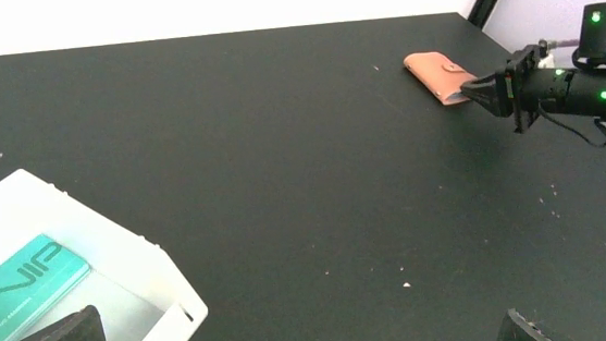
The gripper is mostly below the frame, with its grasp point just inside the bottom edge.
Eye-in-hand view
How far past the fingertips, in the pointing direction, is the teal card near (13,295)? No need to be exact. Measured along the approach axis, the fingertips are short of the teal card near (13,295) by 7 inches.
Is the target, the teal card near (13,295), left or right of where the fingers are? To reach the teal card near (13,295), the hand has to go left.
